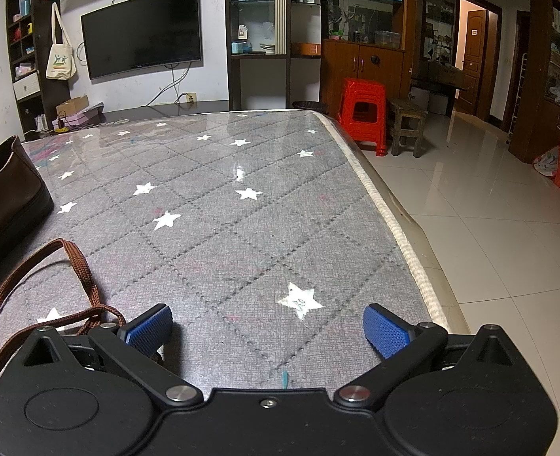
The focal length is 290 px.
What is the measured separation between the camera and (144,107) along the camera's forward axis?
2091 millimetres

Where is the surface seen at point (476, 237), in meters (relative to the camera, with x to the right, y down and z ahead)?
(1.008, 0.040, 1.269)

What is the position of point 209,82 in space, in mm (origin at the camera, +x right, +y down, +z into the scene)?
(-530, -1121, 2032)

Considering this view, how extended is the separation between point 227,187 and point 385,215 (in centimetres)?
13.8

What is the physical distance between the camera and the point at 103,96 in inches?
79.38

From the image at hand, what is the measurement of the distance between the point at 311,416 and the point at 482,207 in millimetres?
1927

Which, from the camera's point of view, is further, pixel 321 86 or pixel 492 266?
pixel 321 86

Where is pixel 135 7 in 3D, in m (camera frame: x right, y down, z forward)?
(-1.071, -1.683, 1.559)

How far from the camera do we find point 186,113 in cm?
185.6

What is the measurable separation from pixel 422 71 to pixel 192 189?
3.733 m

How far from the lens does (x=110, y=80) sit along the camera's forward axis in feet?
6.338

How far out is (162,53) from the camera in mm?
1834

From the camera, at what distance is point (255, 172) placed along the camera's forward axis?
0.938 feet

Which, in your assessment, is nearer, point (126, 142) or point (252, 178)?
point (252, 178)

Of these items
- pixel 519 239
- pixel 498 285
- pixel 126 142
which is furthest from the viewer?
pixel 519 239

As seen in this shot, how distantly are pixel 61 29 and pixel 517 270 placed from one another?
11.655 ft

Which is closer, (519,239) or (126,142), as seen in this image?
(126,142)

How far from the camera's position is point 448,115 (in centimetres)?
327.5

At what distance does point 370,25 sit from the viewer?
6.076 ft

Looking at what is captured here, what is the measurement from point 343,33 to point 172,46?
1.310 m

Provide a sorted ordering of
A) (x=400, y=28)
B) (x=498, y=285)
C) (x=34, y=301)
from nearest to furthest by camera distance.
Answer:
(x=34, y=301) → (x=498, y=285) → (x=400, y=28)

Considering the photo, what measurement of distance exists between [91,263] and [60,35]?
2.746m

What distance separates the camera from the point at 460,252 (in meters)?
1.173
